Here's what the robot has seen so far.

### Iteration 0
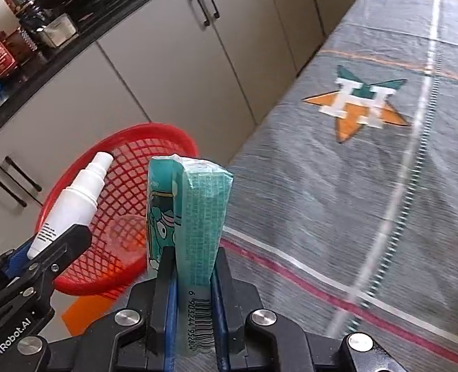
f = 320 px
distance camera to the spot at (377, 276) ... 0.175 m
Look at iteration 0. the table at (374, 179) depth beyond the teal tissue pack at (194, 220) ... 0.122 m

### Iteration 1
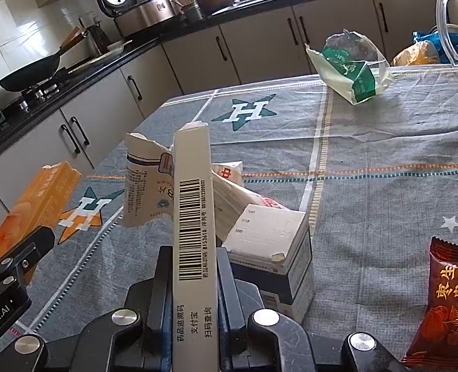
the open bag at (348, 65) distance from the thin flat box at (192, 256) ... 0.406 m
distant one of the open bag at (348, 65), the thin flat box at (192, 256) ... the open bag

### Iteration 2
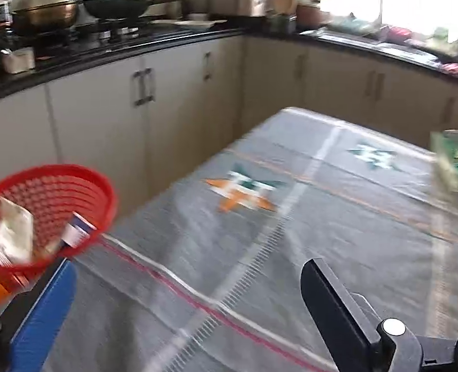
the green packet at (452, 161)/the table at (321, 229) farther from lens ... the green packet
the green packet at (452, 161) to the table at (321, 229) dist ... 0.333 m
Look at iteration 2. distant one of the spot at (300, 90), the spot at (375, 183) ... the spot at (300, 90)

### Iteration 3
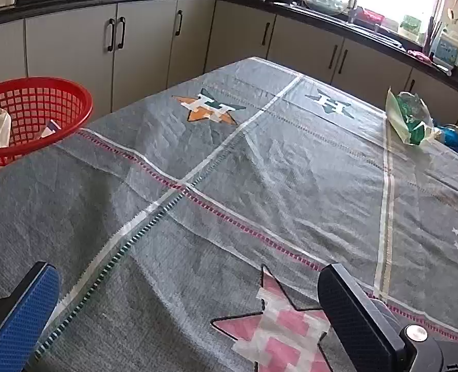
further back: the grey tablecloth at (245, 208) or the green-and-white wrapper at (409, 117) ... the green-and-white wrapper
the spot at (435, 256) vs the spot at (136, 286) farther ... the spot at (435, 256)
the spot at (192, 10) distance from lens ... 1.385 m
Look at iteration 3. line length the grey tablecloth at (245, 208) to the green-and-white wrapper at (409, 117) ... 0.466 m
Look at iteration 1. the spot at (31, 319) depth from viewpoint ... 0.240 m
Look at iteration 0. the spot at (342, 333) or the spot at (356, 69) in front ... the spot at (342, 333)
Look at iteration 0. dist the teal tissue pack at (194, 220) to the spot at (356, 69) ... 0.283 m
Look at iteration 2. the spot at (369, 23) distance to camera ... 1.634 m
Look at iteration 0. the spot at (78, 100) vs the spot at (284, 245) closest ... the spot at (284, 245)
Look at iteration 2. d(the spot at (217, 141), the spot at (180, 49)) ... 0.617 m
